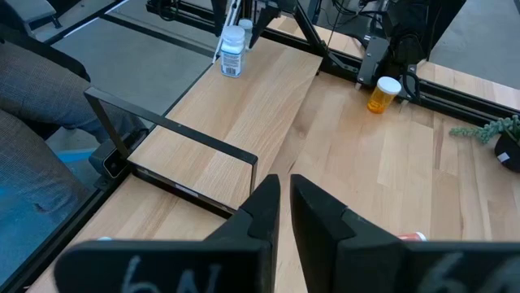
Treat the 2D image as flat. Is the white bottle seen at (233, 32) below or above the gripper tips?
above
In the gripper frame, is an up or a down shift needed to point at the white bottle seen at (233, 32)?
up
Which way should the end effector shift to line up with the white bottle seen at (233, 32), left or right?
left
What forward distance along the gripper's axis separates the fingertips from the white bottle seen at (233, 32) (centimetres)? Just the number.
41.1
